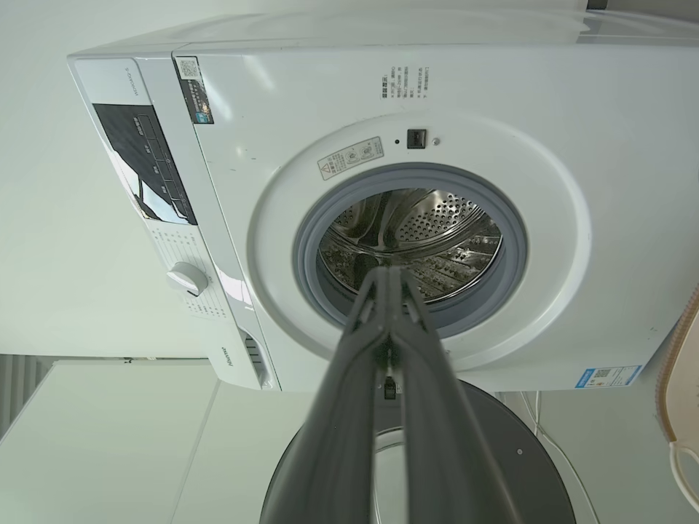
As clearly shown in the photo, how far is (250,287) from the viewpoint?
0.55 m

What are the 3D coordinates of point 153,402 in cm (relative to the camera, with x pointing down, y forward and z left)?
(49.5, 133.5, 68.9)

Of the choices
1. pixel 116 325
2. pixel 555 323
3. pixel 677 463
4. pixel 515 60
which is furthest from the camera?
pixel 116 325

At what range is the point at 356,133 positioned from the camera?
1.322ft

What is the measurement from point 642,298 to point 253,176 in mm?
591

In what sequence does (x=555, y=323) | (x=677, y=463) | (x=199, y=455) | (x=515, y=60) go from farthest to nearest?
(x=199, y=455)
(x=555, y=323)
(x=677, y=463)
(x=515, y=60)

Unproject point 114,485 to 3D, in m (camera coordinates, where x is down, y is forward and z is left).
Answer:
(0.666, 1.117, 0.697)

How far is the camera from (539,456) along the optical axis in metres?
0.54

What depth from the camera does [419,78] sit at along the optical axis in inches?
13.68

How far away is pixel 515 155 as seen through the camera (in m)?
0.41

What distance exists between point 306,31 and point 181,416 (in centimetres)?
127.0

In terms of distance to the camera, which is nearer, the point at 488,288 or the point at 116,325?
the point at 488,288

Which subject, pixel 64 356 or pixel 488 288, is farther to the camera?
pixel 64 356

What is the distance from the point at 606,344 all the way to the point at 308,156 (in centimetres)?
58.5

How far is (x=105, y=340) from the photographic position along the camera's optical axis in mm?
1447

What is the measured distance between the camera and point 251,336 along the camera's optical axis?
61.9 centimetres

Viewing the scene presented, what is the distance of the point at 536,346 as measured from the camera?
0.60 metres

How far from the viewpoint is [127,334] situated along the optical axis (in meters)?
1.42

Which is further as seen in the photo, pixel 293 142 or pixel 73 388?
pixel 73 388

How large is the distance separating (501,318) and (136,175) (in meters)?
0.56

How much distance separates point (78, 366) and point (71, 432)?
0.32 metres

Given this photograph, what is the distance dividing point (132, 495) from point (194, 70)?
4.032ft

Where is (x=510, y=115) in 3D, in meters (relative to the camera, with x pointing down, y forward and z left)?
(-0.153, 0.363, -0.167)
